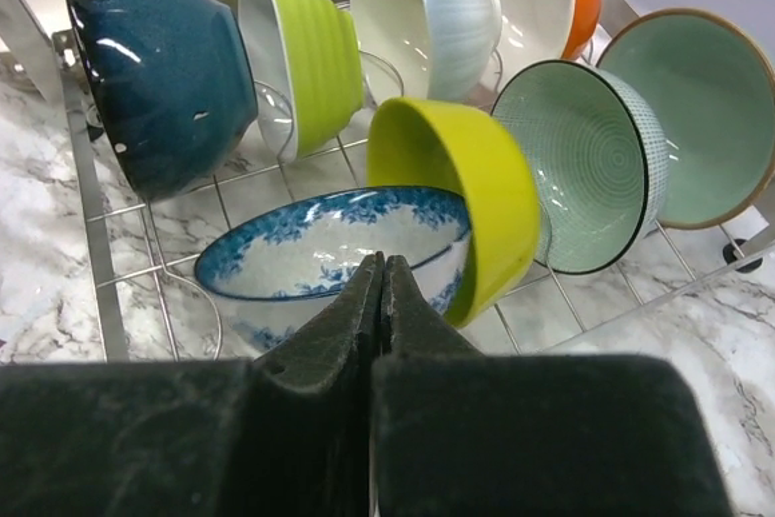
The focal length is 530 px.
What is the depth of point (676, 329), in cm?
32.7
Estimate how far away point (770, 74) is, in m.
0.235
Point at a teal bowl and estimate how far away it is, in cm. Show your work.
Position in the image: (716, 92)
Edges: (666, 10), (746, 208)
Size in pixels = √((746 - 666)² + (208 - 10)²) = 214 px
Physical size ≈ 11.0 cm
Distance = focal length × physical size / size in pixels = 530 × 11.0 / 214 = 27.2 cm
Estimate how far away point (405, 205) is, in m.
0.212
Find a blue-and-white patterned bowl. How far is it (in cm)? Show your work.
Position in the image: (283, 266)
Edges: (209, 289), (469, 236)
Size in pixels = √((469 - 209)² + (289 - 236)²) = 265 px
Physical size ≈ 9.8 cm
Distance = focal length × physical size / size in pixels = 530 × 9.8 / 265 = 19.6 cm
